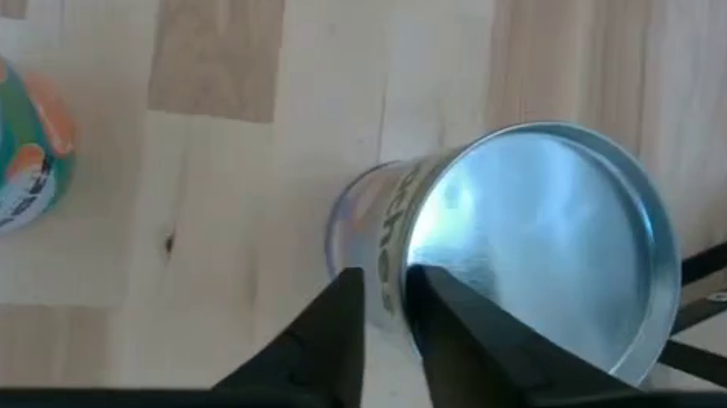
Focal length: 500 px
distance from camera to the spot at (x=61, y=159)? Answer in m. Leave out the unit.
0.156

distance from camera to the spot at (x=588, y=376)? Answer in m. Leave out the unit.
0.063

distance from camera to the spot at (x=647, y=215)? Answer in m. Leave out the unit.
0.124

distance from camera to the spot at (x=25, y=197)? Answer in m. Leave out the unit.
0.139

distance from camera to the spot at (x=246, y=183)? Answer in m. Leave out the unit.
0.185

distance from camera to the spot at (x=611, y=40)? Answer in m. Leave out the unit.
0.225

